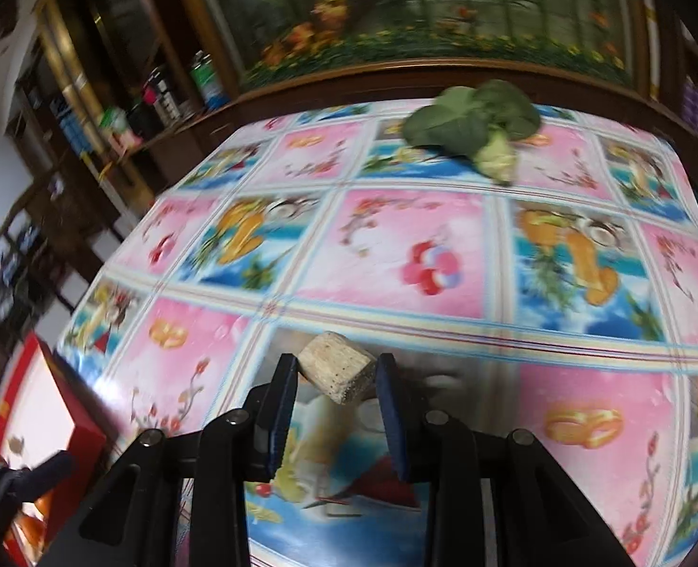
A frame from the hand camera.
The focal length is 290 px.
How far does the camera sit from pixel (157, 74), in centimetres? approximately 108.5 cm
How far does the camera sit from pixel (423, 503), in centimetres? approximately 10.2 cm
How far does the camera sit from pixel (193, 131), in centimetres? approximately 110.2 cm
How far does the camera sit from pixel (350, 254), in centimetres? approximately 21.2 cm
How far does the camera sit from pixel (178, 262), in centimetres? approximately 26.5 cm
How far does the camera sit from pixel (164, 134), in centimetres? approximately 115.5 cm
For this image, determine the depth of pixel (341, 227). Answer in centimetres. approximately 23.5 cm
